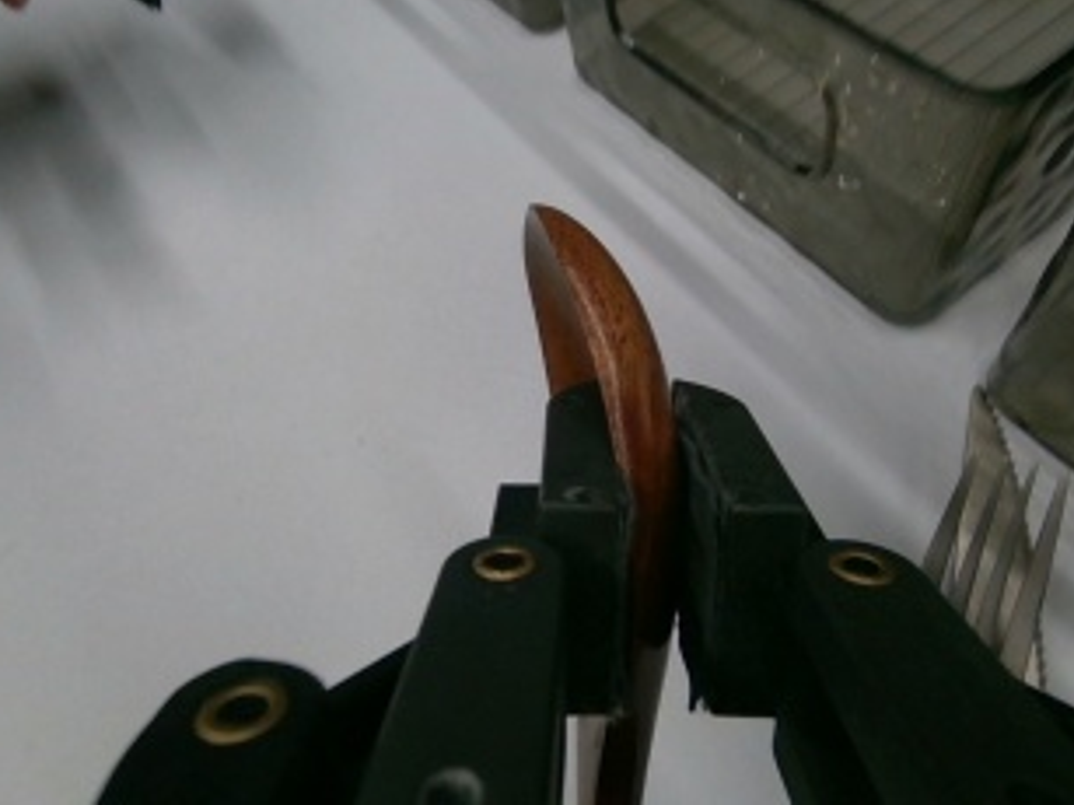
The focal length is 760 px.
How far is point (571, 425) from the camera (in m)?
0.092
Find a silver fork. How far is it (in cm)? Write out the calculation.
Pixel: (988, 568)
Opposite edges: (939, 529), (1053, 542)
Size in pixels = sqrt((1053 - 939)^2 + (542 - 529)^2) = 115 px
Actual size ≈ 2.3 cm
Distance from the camera = focal length * actual size / size in pixels = 760 * 2.3 / 115 = 15.2 cm
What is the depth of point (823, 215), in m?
0.189
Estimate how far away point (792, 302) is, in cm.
20.4
